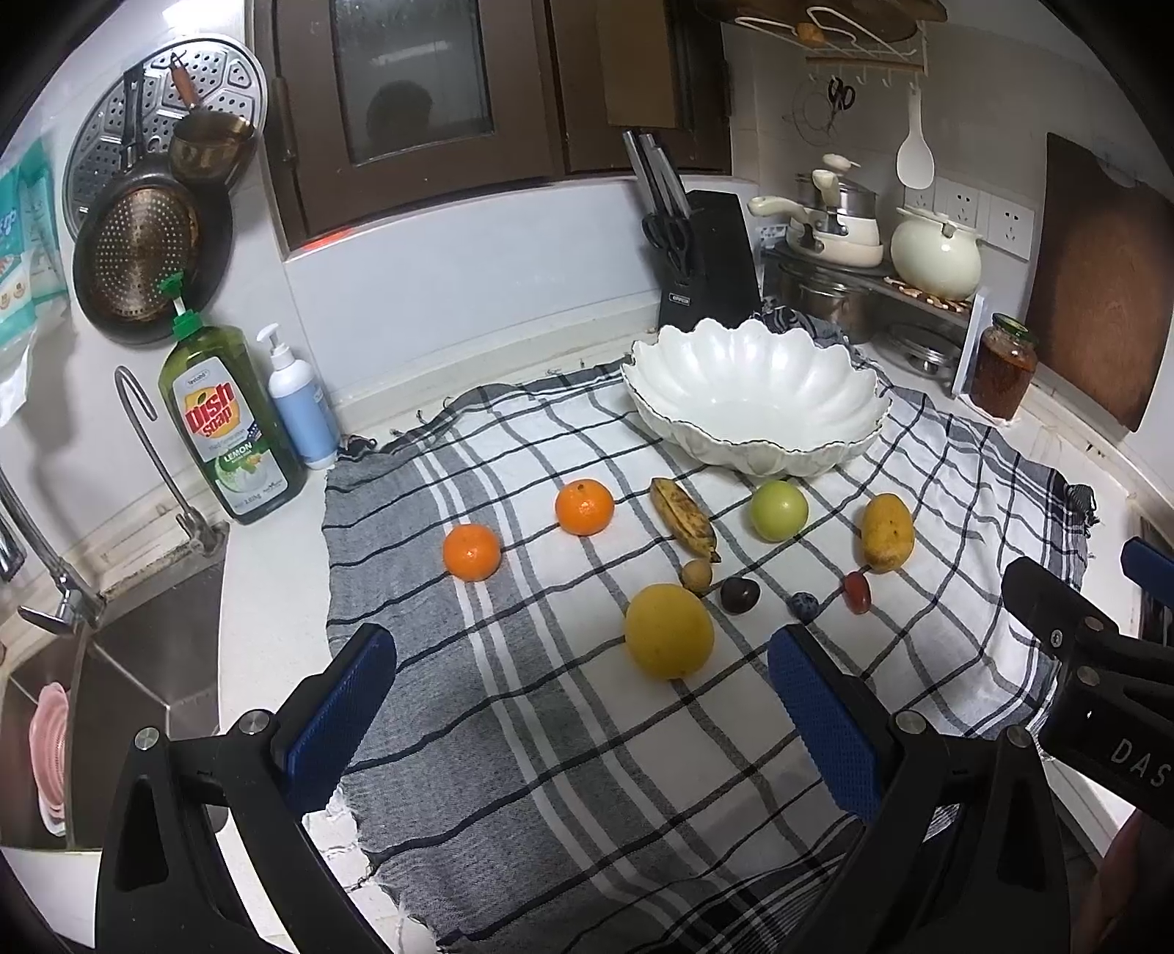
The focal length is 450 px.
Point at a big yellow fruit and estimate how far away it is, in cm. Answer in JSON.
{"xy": [666, 624], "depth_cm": 25.3}
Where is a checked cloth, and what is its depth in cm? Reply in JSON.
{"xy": [540, 796], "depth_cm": 22.0}
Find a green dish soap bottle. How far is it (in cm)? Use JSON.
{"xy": [218, 402], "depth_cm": 34.4}
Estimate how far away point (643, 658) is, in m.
0.254
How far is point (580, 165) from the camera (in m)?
0.555
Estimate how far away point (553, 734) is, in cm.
25.0
